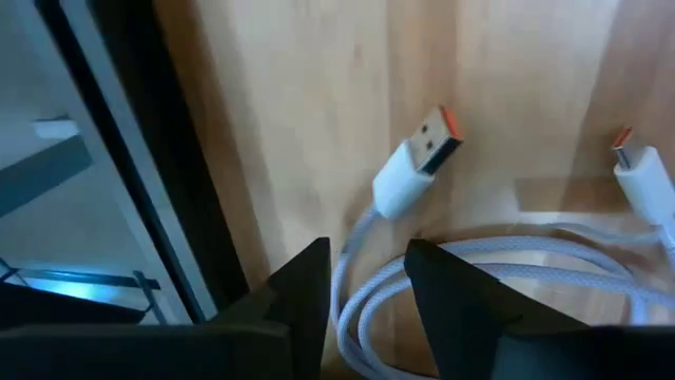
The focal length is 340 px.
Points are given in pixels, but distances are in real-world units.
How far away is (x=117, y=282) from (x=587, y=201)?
182mm

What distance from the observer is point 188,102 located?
98 mm

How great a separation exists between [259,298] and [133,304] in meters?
0.124

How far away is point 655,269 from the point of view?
3.70 inches

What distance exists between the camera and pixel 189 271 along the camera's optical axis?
10.9 centimetres

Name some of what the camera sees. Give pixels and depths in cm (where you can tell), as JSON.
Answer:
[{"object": "black frame rail", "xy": [158, 181], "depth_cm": 9.4}, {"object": "white USB cable", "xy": [506, 245]}]

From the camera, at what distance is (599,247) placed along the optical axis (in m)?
0.095

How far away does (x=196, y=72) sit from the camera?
3.62 inches

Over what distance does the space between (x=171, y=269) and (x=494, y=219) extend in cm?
10.4

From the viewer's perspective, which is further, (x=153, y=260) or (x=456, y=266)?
(x=153, y=260)

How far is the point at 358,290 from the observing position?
117 mm

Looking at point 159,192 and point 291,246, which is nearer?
point 159,192

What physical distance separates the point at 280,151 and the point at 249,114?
0.52 inches

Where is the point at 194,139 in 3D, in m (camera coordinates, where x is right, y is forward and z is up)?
(-0.044, 0.103, 0.016)

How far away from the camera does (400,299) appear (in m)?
0.120

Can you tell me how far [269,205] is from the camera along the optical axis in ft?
0.362

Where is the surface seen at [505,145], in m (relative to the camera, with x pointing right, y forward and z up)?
(0.041, 0.085, 0.012)
